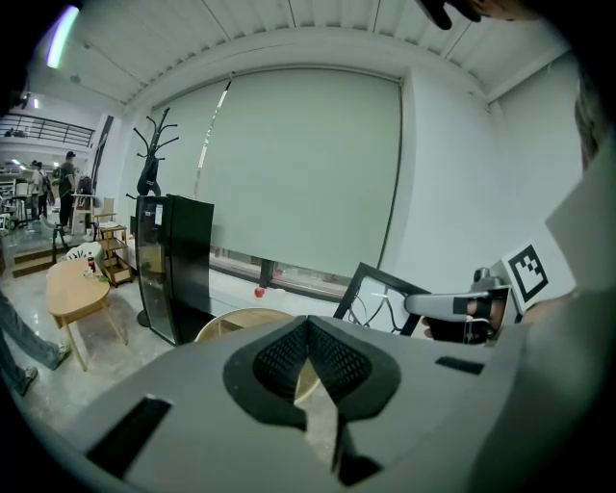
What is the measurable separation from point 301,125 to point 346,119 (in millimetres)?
372

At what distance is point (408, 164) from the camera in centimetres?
83.9

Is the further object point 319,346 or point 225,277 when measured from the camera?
point 225,277

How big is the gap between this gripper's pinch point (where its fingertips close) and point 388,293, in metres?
0.133

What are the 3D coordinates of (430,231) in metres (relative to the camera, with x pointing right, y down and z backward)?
(0.797, -0.096, -0.782)

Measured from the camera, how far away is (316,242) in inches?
43.15

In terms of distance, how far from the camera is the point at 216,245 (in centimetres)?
119.9

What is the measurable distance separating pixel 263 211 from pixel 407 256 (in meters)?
1.089

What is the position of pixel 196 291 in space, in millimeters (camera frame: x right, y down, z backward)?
(-830, 336, -903)

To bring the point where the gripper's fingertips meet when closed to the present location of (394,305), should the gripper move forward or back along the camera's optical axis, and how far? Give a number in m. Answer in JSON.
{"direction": "forward", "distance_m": 0.067}

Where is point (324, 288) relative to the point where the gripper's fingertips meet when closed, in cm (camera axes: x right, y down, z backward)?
(14.7, 34.4, -122.2)

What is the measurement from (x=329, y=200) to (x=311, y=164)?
0.319 metres

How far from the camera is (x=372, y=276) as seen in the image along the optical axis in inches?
8.20

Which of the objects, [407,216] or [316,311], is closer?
[407,216]

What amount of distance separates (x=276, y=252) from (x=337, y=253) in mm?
475

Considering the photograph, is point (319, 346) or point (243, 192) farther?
point (243, 192)

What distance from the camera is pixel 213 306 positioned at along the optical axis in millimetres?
1089

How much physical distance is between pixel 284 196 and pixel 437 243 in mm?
1143

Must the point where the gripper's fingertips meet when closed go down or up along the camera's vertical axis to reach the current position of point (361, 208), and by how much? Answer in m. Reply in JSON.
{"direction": "up", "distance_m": 0.335}

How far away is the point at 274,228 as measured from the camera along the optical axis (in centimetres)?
111.7

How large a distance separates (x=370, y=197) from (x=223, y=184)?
1.223 meters

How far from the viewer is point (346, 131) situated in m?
0.955

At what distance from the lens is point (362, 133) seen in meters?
0.944

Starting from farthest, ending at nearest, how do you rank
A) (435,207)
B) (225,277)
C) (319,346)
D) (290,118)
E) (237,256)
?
(237,256) > (225,277) > (290,118) > (435,207) > (319,346)

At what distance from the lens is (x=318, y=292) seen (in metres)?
1.276

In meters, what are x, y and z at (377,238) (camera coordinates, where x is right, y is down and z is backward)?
(0.528, -0.060, -1.044)

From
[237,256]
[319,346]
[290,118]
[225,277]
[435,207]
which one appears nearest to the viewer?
[319,346]
